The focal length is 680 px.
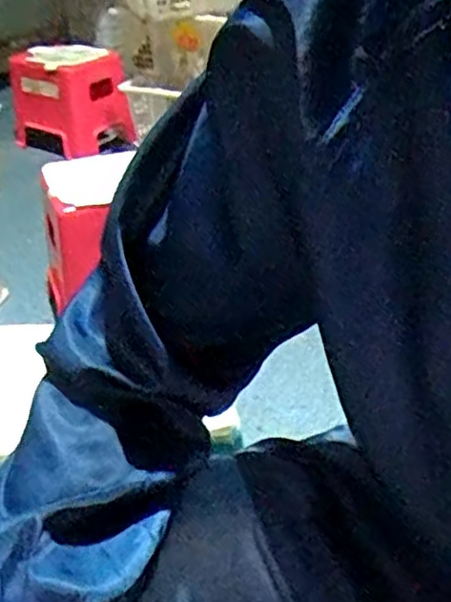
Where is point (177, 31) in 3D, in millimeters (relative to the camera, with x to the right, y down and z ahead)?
(-112, -630, 1584)

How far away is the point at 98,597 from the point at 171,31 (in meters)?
1.484

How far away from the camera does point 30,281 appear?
58.32 inches

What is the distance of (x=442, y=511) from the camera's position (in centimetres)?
32.4

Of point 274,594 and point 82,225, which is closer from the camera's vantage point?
point 274,594

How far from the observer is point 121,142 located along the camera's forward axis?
2.149m

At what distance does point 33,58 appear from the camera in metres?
2.085

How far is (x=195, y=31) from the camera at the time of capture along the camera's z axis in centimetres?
160.6

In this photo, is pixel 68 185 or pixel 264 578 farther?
pixel 68 185

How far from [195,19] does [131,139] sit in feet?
2.057

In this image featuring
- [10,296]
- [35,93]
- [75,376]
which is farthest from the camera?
[35,93]

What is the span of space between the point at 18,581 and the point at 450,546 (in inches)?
8.15

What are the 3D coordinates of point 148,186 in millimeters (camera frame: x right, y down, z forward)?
(-39, -58, 344)

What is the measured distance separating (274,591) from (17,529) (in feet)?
0.588

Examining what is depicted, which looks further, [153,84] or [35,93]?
[35,93]

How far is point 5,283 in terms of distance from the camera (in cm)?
145.8

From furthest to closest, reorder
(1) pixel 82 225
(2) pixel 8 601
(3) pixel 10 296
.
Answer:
(3) pixel 10 296
(1) pixel 82 225
(2) pixel 8 601

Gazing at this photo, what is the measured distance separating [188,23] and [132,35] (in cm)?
17.1

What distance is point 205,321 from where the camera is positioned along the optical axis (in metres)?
0.371

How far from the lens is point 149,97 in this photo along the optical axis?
1742 mm

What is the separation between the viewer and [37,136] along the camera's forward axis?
92.01 inches

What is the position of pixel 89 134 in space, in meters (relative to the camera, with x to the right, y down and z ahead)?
(-0.429, -0.524, 2.114)

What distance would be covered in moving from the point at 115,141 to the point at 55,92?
23.6 centimetres
